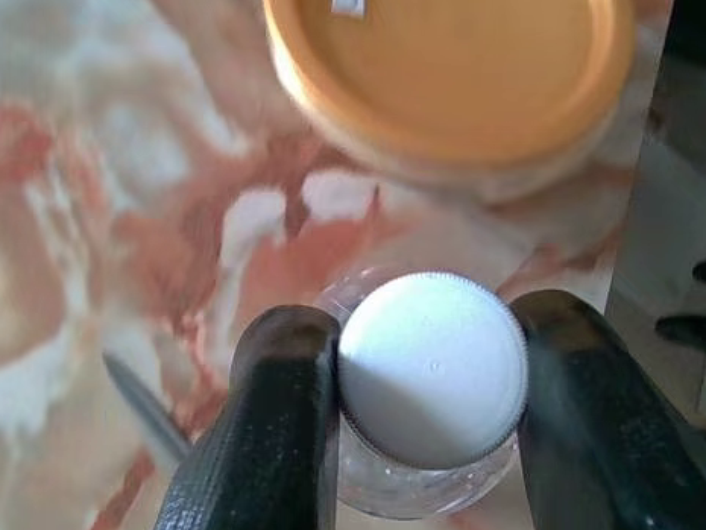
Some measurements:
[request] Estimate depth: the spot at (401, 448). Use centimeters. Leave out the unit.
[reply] 8.0
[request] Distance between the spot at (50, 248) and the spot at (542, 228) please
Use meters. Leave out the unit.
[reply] 0.198
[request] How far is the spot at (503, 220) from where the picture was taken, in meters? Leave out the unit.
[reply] 0.260
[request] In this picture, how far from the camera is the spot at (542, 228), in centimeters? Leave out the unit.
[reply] 26.1
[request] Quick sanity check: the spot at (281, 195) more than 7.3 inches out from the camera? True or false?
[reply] true
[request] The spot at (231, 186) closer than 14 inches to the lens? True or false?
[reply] true
